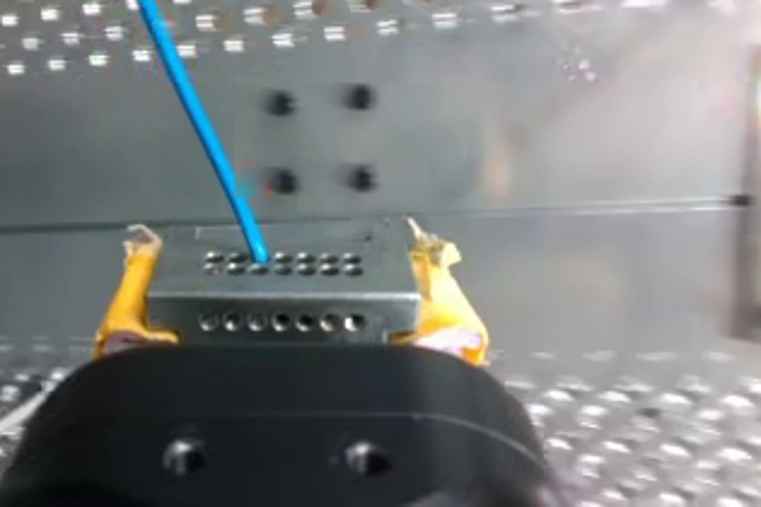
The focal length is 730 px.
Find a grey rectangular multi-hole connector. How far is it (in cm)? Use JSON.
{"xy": [334, 288], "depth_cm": 11.2}
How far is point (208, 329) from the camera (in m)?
0.11
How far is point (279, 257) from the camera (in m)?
0.12
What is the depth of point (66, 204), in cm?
32.2
